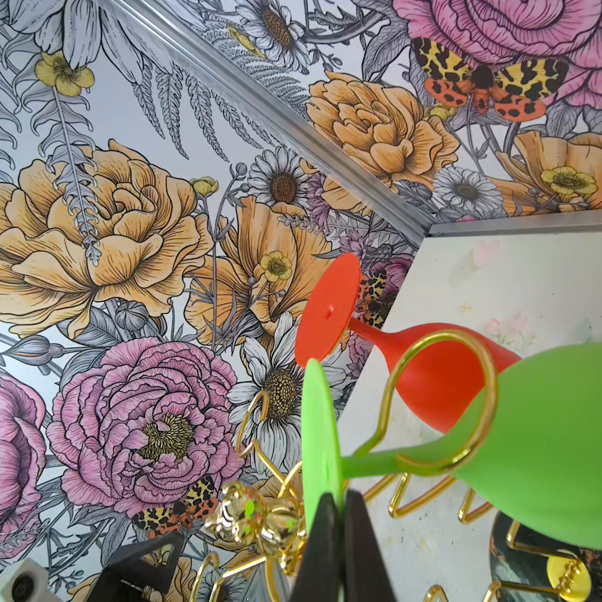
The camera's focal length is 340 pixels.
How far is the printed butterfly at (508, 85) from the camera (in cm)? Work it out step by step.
Actual span ≈ 13.2 cm
Endpoints: (428, 73), (553, 93)
Apparent span = sqrt((553 - 428)^2 + (93 - 73)^2) = 127 px
Depth = focal length * actual span / apparent span = 340 * 13.2 / 127 = 35.3 cm
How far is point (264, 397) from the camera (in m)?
0.715
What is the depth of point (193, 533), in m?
0.708
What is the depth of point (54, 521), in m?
0.605
